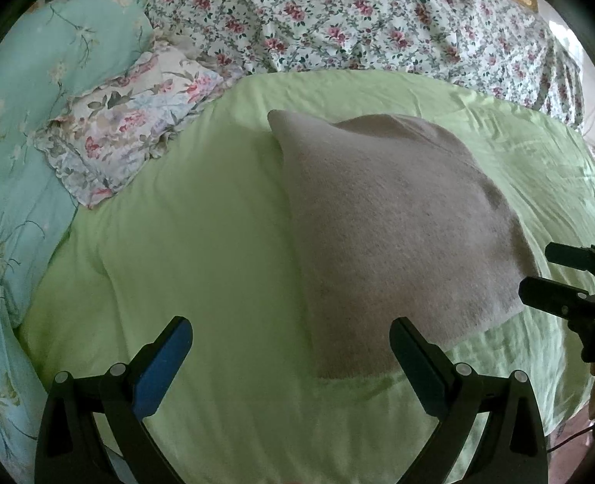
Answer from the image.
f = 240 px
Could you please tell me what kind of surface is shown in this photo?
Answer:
It looks like a bed or similar soft surface covered with fabric.
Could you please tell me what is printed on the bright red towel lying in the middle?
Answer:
The cloth lying there is actually a plain grayish-brown, not bright red, and I see no print on it.
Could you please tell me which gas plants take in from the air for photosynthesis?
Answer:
Carbon dioxide
What's the depth to the smaller ruffled floral pillow at pixel (x=130, y=117)? No need to be exact. Answer in a sentence.
Answer:
Looking through the camera, the smaller ruffled floral pillow at pixel (x=130, y=117) is about 30 centimetres away.
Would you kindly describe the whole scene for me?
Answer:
A plain grayish-brown cloth lies on a light green sheet, with a ruffled floral pillow toward the upper left. Floral fabric runs along the top, and pale blue-green fabric is on the left. Dark gripper fingers reach in from the bottom and the right edge.
